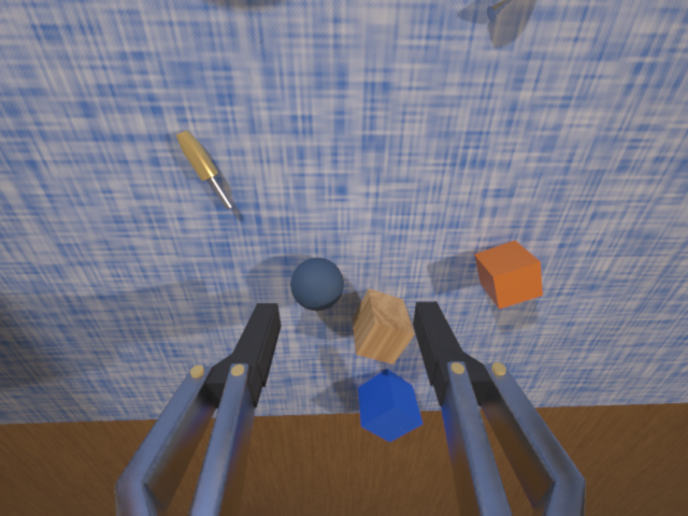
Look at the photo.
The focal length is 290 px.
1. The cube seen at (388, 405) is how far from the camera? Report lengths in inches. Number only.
8.2
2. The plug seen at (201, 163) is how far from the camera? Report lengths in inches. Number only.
5.5
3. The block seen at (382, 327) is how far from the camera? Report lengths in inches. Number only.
6.5
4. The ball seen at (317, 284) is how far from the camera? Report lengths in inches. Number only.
6.1
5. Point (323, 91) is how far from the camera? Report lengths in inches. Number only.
5.3
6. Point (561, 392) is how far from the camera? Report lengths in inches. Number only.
10.2
